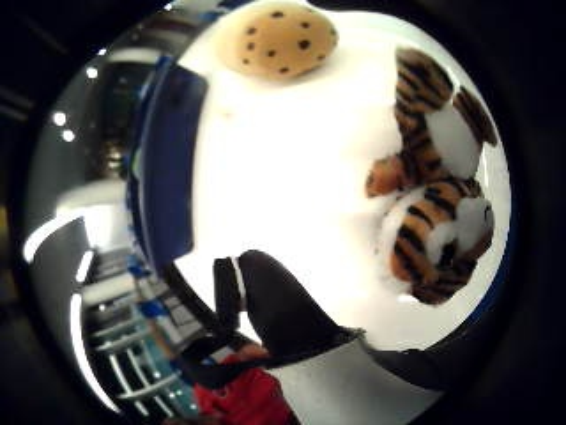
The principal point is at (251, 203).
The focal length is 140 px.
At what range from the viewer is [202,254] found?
0.27 metres

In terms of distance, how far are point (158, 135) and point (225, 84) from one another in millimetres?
142

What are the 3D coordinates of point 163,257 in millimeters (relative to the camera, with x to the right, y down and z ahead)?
(-158, 98, 210)

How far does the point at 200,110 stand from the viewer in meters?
0.21

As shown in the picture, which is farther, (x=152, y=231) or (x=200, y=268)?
(x=200, y=268)

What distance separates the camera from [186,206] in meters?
0.24

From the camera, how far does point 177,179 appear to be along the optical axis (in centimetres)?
21.4

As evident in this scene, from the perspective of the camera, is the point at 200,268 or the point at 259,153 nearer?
the point at 259,153

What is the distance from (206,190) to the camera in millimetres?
231

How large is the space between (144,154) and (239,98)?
161 millimetres

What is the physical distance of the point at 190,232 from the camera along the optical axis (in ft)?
0.84

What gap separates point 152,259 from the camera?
0.623 feet

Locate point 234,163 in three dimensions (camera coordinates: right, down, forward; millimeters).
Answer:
(-24, -57, 190)

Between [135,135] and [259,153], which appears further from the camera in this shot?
[135,135]

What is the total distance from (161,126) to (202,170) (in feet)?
0.33

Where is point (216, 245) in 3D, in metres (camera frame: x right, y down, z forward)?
(-0.062, 0.075, 0.236)

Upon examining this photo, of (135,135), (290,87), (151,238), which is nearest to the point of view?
(290,87)

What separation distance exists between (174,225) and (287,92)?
266mm

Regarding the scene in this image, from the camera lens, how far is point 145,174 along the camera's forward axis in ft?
0.53

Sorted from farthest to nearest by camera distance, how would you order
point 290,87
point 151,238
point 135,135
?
1. point 135,135
2. point 151,238
3. point 290,87

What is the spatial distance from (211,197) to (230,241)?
8.0 cm

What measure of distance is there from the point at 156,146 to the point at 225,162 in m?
0.11

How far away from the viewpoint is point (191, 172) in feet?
0.78
